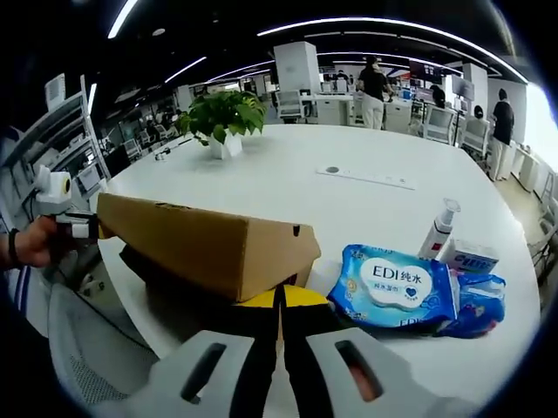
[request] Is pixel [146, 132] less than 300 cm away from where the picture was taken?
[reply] No
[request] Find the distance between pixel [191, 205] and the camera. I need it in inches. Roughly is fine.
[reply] 19 in
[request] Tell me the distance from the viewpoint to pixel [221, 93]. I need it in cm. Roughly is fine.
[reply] 56 cm
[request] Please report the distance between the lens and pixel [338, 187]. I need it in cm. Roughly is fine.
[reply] 44 cm
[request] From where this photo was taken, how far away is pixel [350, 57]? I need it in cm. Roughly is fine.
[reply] 416 cm
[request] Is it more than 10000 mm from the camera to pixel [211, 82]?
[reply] No
